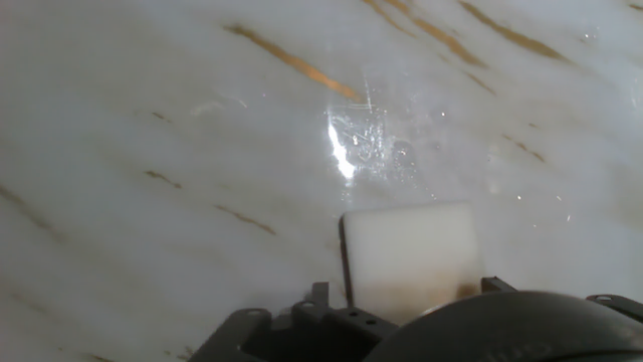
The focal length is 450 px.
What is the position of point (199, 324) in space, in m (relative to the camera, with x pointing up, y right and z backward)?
(-0.079, -0.072, -0.254)

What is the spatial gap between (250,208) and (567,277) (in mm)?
184

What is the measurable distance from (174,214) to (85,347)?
8.6 cm

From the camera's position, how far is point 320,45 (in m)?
0.271

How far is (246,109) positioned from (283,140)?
2.9 cm

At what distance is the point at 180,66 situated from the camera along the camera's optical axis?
26.9 cm

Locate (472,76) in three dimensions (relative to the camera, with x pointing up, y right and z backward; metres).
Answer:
(0.063, 0.086, -0.270)

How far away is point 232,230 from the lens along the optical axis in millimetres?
259

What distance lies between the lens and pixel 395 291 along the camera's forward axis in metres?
0.230

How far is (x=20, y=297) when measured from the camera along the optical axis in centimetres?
25.4

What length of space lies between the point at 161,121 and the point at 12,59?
3.80 inches

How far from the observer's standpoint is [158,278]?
256 millimetres

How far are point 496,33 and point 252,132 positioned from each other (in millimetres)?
157

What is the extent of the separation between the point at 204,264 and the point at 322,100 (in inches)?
4.59

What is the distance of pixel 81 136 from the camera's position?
26.4cm

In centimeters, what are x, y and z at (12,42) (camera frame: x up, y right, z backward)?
(8.3, -18.7, -26.9)

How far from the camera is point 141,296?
0.255 metres

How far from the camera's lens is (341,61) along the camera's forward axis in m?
0.270
